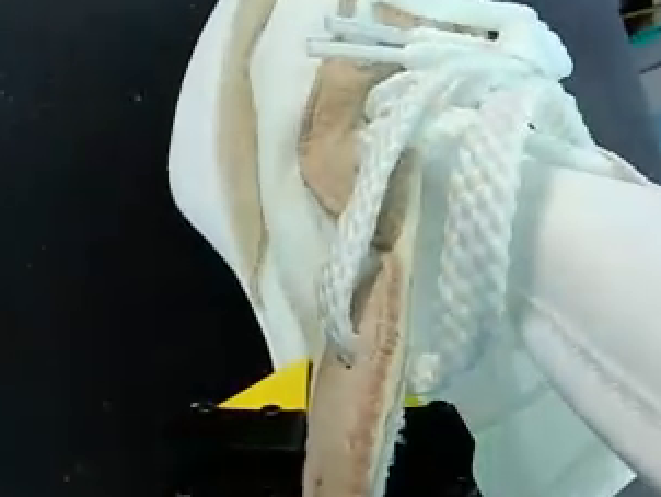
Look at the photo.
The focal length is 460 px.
Need depth of the spot at x=178, y=211 from the camera. About 0.179 metres
camera to the spot at x=399, y=22 distance pls About 0.095 metres
Camera-to-spot at x=119, y=224 range? About 0.169 metres
What is the depth value of the spot at x=14, y=189? About 0.150 metres
depth from camera for the spot at x=29, y=355 About 0.151 metres
Find the distance between the spot at x=370, y=283 and the camera. About 0.075 metres
Tell me how far into the scene the spot at x=75, y=103 sits, measured from the camera. About 0.161 metres
What's the length of the vector from the spot at x=14, y=189 to the spot at x=29, y=355? About 0.066 metres
